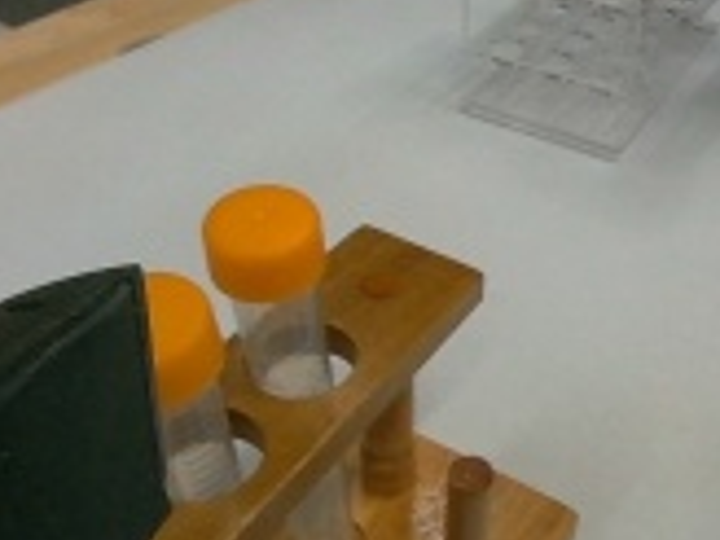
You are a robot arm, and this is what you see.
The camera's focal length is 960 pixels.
Find the depth of the spot at pixel 590,32. Tell me briefly.
39.7 cm or so.

Does the camera see the spot at pixel 581,401 from a shorter distance than the spot at pixel 695,103?
Yes.

Measure how much further back the spot at pixel 687,81 is relative to the spot at pixel 248,384. Tell me briefly.
26.5 cm.

How much distance lies between the spot at pixel 248,384 and the spot at pixel 537,397, point to point? Tell me briefly.
13.4 cm or so.

Distance of the spot at pixel 537,397 from the lens? Tell me briefly.
Looks like 30.6 cm.

camera to the spot at pixel 41,195 distance pls
Tell me briefly.
It's roughly 40.2 cm from the lens.

Estimate, in the real 3D scene, the distance from the spot at pixel 687,81 to the spot at pixel 590,32. Tell me briefly.
About 9.5 cm, straight-line.

